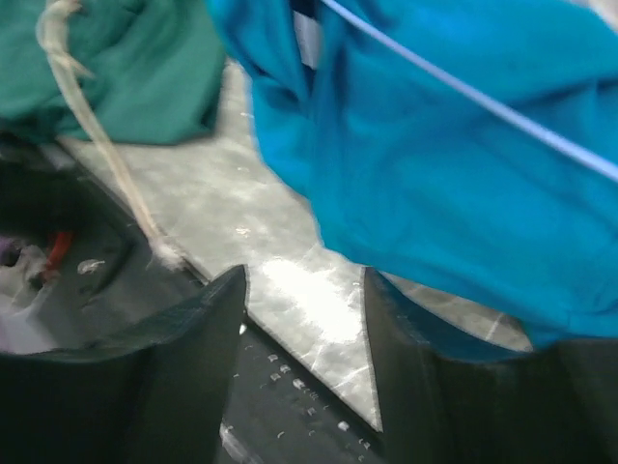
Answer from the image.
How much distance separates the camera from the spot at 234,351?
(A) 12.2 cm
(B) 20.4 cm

(A) 12.2 cm

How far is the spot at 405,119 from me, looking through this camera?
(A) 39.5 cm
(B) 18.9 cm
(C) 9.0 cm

(B) 18.9 cm

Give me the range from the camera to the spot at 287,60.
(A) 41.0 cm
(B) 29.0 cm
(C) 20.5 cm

(C) 20.5 cm

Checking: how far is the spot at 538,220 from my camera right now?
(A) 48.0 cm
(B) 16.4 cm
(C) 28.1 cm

(B) 16.4 cm

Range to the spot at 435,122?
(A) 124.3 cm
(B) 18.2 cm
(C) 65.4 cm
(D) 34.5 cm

(B) 18.2 cm

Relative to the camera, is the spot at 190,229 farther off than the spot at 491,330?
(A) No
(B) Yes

(B) Yes

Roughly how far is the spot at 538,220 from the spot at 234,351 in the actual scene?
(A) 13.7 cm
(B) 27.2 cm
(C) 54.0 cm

(A) 13.7 cm

